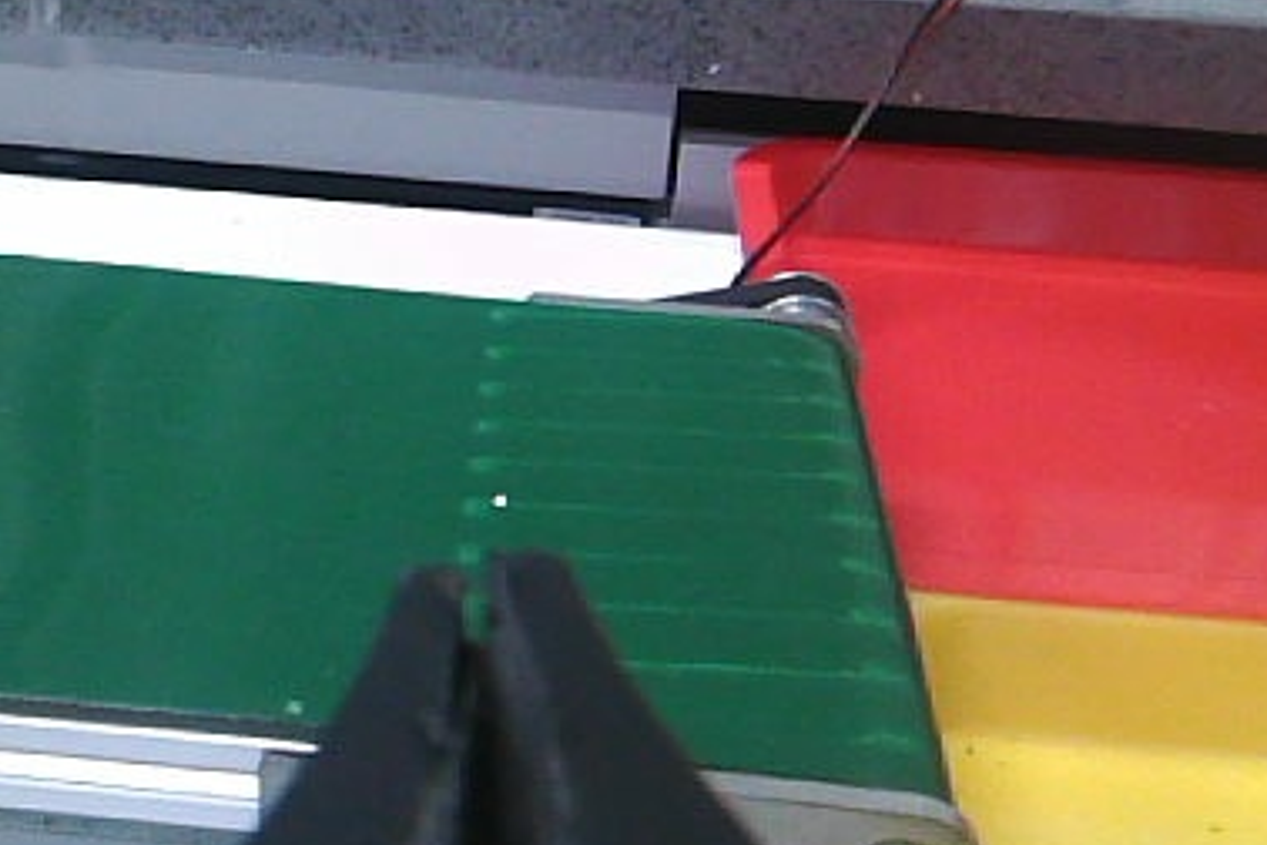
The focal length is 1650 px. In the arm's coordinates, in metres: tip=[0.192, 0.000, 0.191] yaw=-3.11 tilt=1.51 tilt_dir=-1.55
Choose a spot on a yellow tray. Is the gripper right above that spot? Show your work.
Yellow tray: pixel (1265, 833)
Spot straight below the gripper: below the image
Offset right in the image ≈ 0.166 m
Offset up in the image ≈ 0.173 m
Image right, in the arm's axes = (cos(yaw), sin(yaw)) = (cos(-3.11), sin(-3.11)) = (-1.000, -0.032)
Image up, in the arm's axes = (-sin(yaw), cos(yaw)) = (0.032, -1.000)
Move = offset right × image right + offset up × image up = 0.166 × (-1.000, -0.032) + 0.173 × (0.032, -1.000) = (-0.160, -0.178) m
Target = tip + move = (0.192, 0.000) + (-0.160, -0.178) = (0.032, -0.178) m
Distance to move = √((-0.160)² + (-0.178)²) = 0.239 m
Lined up (within 0.02 m)? 0.239 ≥ 0.02, so no
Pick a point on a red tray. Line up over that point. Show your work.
Red tray: pixel (1161, 387)
Spot straight below the gripper: below the image
Offset right in the image ≈ 0.213 m
Offset up in the image ≈ 0.356 m
Image right, in the arm's axes = (cos(yaw), sin(yaw)) = (cos(-3.11), sin(-3.11)) = (-1.000, -0.032)
Image up, in the arm's axes = (-sin(yaw), cos(yaw)) = (0.032, -1.000)
Move = offset right × image right + offset up × image up = 0.213 × (-1.000, -0.032) + 0.356 × (0.032, -1.000) = (-0.202, -0.363) m
Target = tip + move = (0.192, 0.000) + (-0.202, -0.363) = (-0.010, -0.363) m
Distance to move = √((-0.202)² + (-0.363)²) = 0.415 m
Lined up to begin with (within 0.02 m)? 0.415 ≥ 0.02, so no
